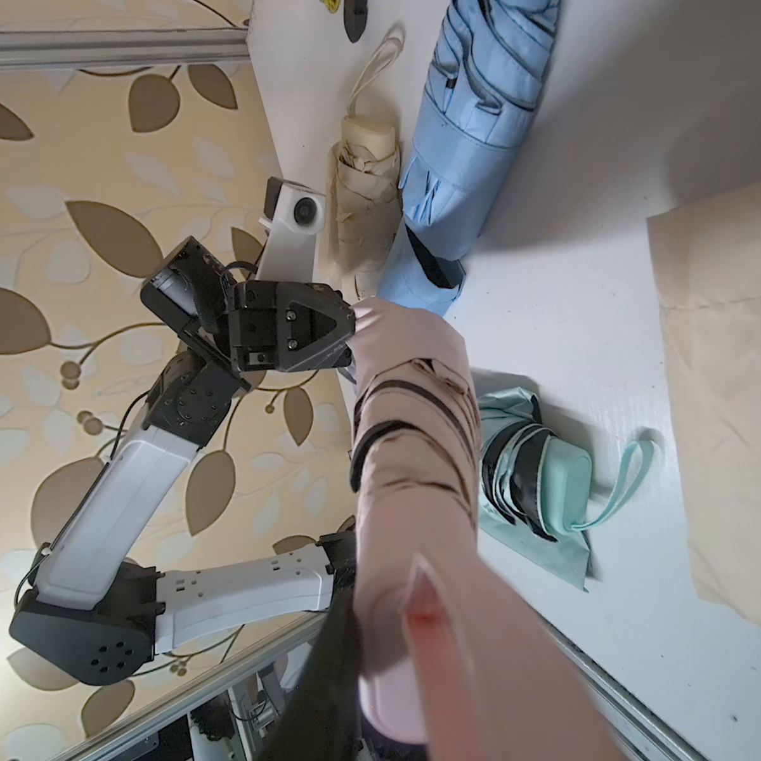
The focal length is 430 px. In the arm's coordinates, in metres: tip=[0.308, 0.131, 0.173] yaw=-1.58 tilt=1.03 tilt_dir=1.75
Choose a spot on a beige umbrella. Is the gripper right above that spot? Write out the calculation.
Beige umbrella: at (366, 191)
Spot straight below the gripper: (730, 406)
Offset right in the picture ~ -0.304 m
Offset up in the picture ~ 0.000 m
Picture right, in the arm's axes = (cos(yaw), sin(yaw)) = (cos(-1.58), sin(-1.58)) = (-0.009, -1.000)
Picture up, in the arm's axes = (-sin(yaw), cos(yaw)) = (1.000, -0.009)
Move = offset right * picture right + offset up * picture up = -0.304 * (-0.009, -1.000) + 0.000 * (1.000, -0.009) = (0.003, 0.304) m
Goal = tip + move = (0.308, 0.131) + (0.003, 0.304) = (0.311, 0.435) m
Length of the move = sqrt(0.003**2 + 0.304**2) = 0.304 m
Lined up (within 0.02 m)? 0.304 >= 0.02, so no
